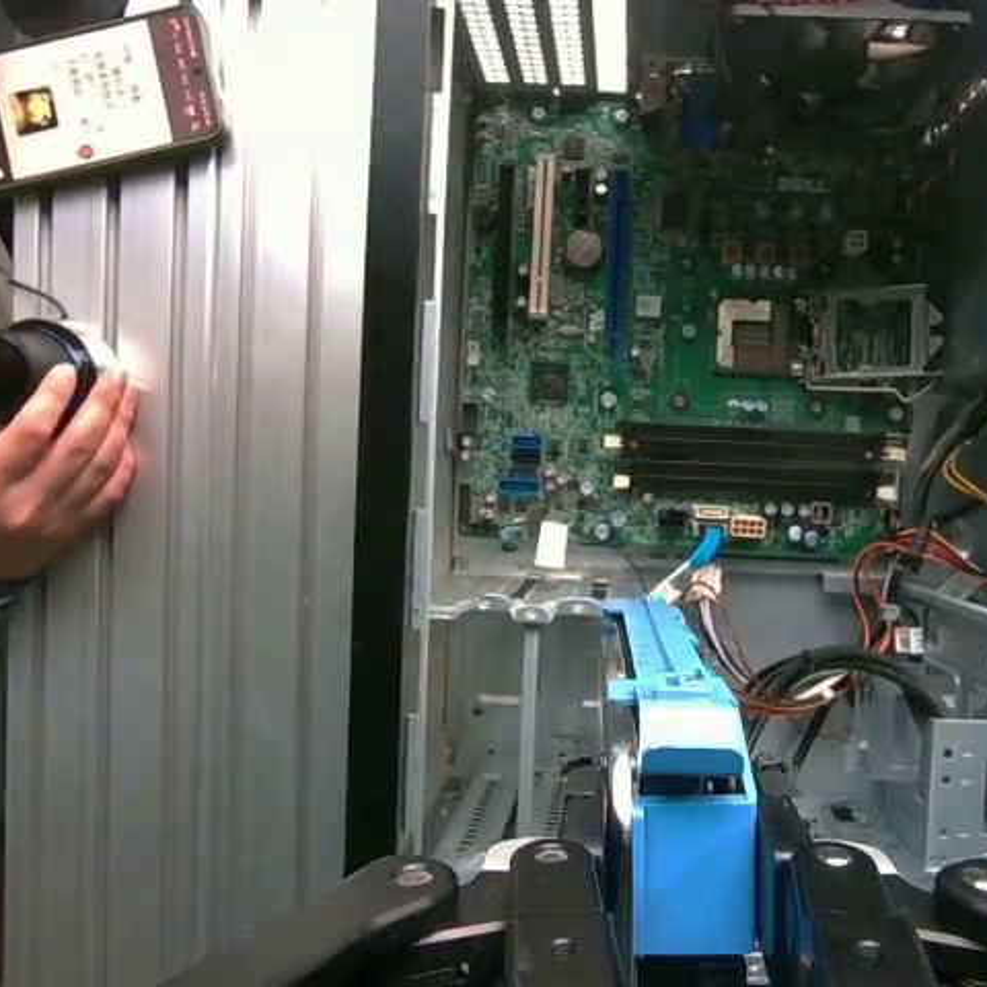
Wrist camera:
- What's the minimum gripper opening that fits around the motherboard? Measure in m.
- Approximately 0.246 m
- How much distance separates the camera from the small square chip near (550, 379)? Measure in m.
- Approximately 0.442 m
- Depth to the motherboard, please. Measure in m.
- Approximately 0.442 m
